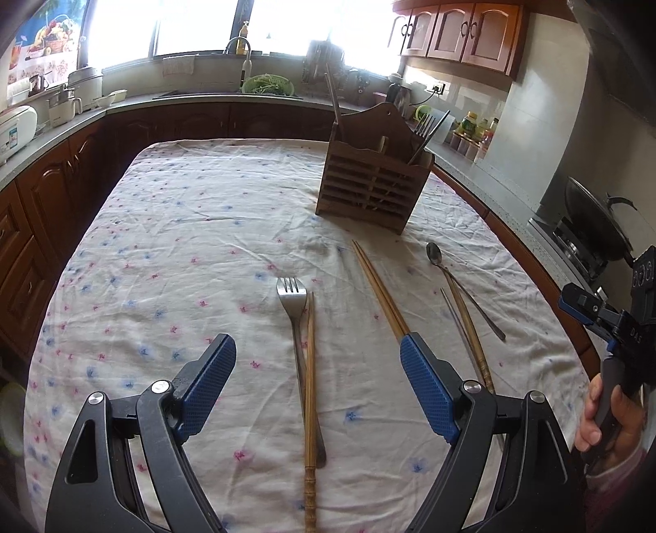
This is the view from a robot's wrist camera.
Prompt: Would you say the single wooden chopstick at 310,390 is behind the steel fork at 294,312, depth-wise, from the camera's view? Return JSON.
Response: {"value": false}

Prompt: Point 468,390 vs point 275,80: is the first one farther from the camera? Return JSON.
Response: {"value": false}

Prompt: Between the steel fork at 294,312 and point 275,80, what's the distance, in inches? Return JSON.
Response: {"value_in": 60.2}

